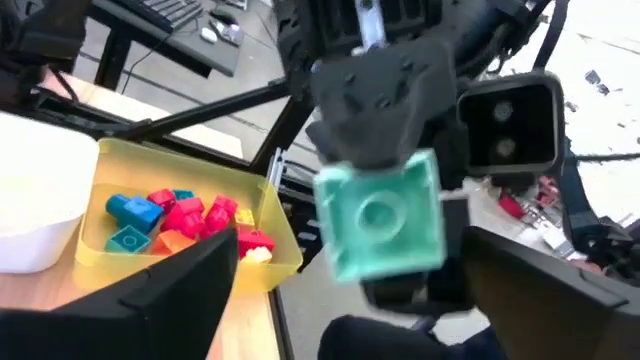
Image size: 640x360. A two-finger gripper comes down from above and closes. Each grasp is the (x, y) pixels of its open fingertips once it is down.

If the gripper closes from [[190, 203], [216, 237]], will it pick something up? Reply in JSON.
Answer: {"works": true}

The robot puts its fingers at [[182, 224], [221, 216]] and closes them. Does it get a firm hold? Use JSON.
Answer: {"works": false, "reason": "too_narrow"}

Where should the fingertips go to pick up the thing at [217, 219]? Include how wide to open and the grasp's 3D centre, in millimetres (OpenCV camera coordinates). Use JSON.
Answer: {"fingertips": [[169, 202], [215, 241]], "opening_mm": 81, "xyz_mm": [-168, 50, 415]}

